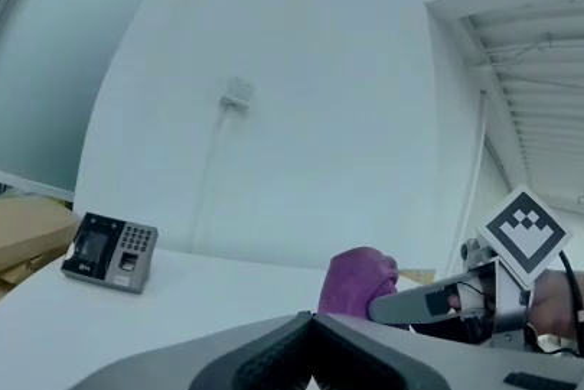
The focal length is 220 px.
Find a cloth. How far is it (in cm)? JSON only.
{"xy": [358, 276], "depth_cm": 21.6}
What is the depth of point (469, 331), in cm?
16.4
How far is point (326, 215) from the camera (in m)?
0.88
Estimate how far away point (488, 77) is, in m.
1.49
